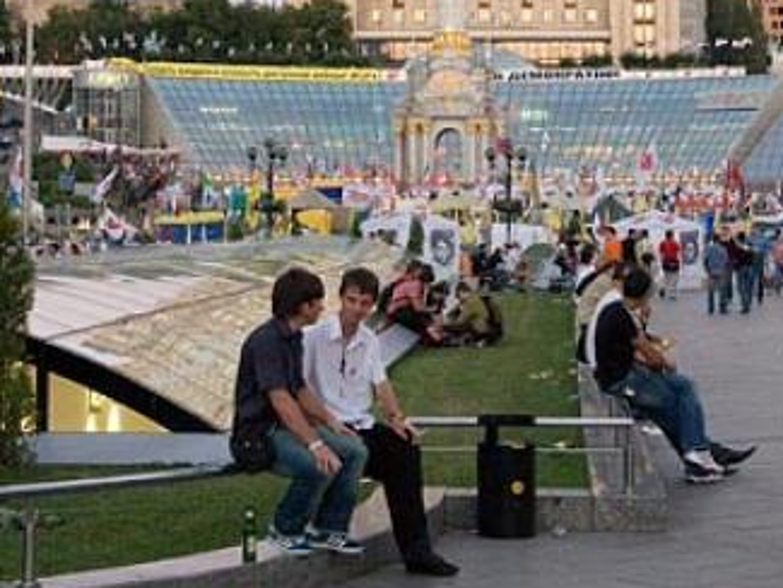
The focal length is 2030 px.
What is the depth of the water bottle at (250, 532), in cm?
909.4
